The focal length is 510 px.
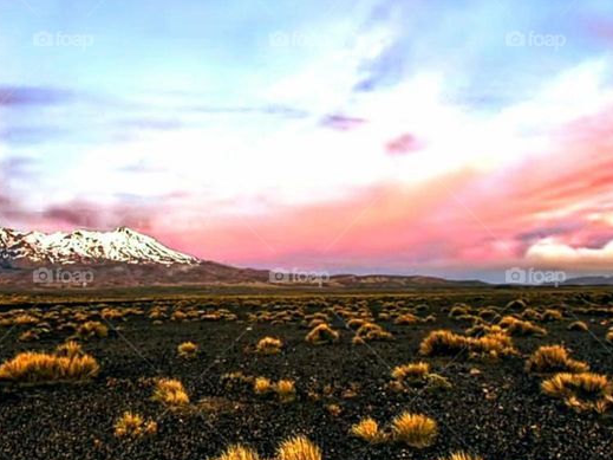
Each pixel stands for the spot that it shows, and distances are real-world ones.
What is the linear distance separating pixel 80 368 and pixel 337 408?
649 cm

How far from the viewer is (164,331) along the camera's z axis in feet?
81.9

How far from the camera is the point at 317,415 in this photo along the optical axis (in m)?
9.49

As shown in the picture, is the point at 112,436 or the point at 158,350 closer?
the point at 112,436

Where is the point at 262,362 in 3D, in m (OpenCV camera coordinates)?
(-1.35, 3.99, 15.21)

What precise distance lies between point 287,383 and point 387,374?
318 centimetres

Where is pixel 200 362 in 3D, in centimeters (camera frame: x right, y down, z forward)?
(-325, 402, 1520)

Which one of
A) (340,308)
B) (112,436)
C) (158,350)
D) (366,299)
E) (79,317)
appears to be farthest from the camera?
(366,299)

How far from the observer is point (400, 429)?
26.2ft

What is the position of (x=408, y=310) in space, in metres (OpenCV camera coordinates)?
(7.26, 5.87, 37.40)

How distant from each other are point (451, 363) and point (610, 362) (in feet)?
14.5

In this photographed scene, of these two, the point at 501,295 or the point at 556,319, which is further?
the point at 501,295

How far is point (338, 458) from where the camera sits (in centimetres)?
733

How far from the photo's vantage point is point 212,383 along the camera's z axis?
12089mm

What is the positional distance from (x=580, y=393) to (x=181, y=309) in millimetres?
34982

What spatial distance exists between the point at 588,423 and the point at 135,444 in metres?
7.43

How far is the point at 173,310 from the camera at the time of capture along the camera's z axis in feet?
136

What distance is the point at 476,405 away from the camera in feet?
33.1

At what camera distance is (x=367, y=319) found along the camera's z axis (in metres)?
29.7

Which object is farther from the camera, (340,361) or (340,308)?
(340,308)

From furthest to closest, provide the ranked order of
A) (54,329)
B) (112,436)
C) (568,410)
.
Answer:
1. (54,329)
2. (568,410)
3. (112,436)

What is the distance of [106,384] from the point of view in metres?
11.6

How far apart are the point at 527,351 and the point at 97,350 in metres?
14.4
